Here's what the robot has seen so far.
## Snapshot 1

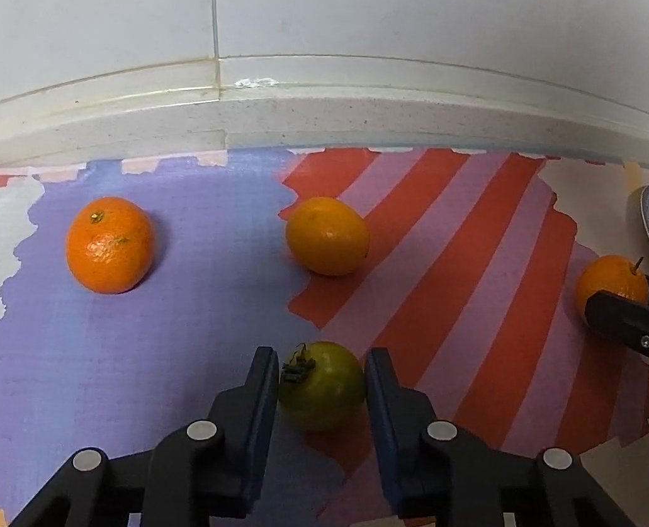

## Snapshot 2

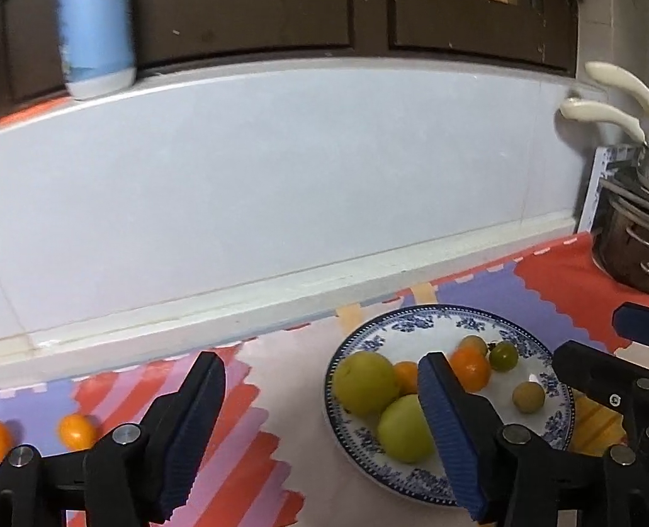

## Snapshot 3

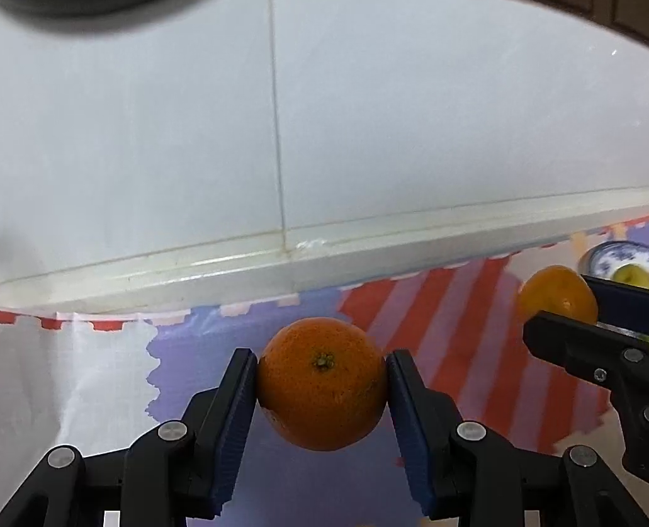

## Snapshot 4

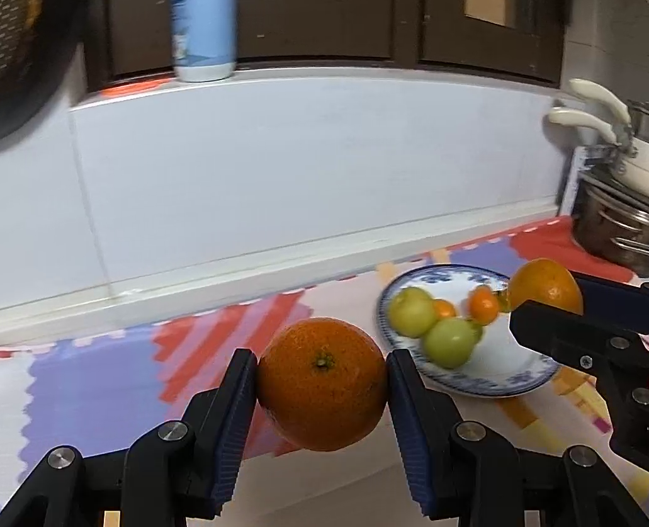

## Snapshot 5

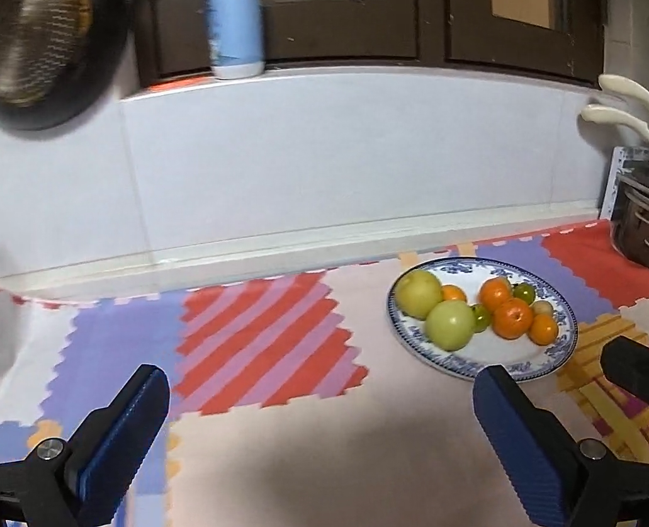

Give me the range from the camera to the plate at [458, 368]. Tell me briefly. 322 mm from the camera.
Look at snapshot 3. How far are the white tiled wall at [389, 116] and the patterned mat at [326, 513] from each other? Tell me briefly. Just about 257 mm.
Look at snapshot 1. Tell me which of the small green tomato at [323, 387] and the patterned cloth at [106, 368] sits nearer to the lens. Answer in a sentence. The small green tomato is in front.
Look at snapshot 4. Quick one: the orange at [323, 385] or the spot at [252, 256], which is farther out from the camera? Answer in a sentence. That would be the spot at [252, 256].
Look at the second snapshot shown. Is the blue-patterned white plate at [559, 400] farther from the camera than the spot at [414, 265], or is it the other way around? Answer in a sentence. That's the spot at [414, 265].
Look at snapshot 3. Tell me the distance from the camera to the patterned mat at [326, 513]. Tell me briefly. 183 mm from the camera.
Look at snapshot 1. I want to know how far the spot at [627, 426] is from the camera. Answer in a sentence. The depth is 122 mm.
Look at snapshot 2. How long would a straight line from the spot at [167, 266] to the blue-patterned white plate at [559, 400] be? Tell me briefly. Around 356 mm.
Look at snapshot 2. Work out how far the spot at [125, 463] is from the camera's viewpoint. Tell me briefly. Maybe 65 mm.
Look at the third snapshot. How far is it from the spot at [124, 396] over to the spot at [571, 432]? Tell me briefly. roughly 314 mm
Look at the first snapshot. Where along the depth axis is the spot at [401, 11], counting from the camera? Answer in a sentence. It's about 171 mm away.
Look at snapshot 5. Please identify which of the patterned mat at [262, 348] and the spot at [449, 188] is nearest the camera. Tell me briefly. The patterned mat at [262, 348], I think.
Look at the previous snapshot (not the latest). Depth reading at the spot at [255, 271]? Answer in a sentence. The depth is 420 mm.
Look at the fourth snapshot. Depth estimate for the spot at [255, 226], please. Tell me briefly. About 404 mm.
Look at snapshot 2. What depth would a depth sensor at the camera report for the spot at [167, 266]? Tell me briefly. 313 mm from the camera.
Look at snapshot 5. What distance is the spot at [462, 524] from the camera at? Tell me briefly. About 206 mm.
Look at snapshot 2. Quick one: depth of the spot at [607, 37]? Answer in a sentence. Its depth is about 383 mm.
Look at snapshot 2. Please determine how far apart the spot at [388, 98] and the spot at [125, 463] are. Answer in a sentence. It comes to 324 mm.
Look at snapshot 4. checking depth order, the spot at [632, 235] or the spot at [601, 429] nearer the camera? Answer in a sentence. The spot at [601, 429] sits closer.
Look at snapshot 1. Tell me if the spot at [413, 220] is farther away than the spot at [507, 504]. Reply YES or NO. YES.
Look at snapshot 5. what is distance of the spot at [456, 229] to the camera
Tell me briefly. 501 mm.
